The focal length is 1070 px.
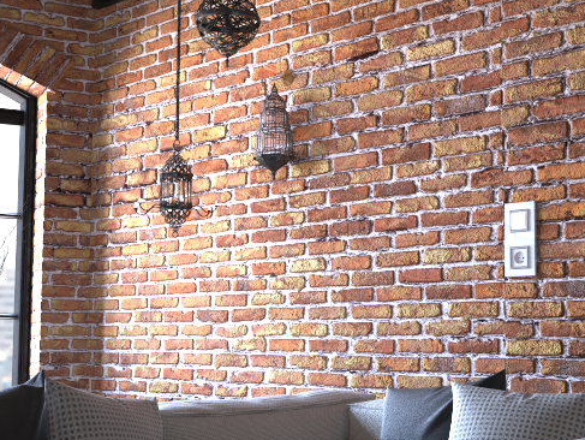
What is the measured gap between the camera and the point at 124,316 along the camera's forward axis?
17.3 feet

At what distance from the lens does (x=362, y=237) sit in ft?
13.7

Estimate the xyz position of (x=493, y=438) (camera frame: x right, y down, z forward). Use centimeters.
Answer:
(57, 62, 298)

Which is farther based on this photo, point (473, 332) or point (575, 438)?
point (473, 332)

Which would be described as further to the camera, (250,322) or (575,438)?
(250,322)

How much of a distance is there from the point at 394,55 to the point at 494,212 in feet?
2.62

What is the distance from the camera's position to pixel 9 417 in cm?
269

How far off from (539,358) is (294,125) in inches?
60.6

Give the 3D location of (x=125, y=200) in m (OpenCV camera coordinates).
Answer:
(-0.83, -0.10, 5.36)

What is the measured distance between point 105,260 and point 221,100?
1126mm

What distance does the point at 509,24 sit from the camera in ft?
12.3

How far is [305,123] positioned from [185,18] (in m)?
1.02

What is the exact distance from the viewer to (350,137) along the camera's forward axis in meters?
4.28

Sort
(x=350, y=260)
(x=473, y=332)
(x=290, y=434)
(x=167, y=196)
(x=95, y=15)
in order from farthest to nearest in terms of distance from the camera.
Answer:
1. (x=95, y=15)
2. (x=167, y=196)
3. (x=350, y=260)
4. (x=473, y=332)
5. (x=290, y=434)

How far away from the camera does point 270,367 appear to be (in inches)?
177

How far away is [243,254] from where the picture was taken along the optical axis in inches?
185

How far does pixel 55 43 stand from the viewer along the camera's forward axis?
558 centimetres

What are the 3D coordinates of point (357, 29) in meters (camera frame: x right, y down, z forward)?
(0.26, -0.77, 4.30)

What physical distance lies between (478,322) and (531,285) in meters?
0.26

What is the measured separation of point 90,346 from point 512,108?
8.92 feet

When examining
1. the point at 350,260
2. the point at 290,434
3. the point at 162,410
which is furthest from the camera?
the point at 350,260

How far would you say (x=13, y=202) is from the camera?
42200 mm

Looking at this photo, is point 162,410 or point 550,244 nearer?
point 162,410
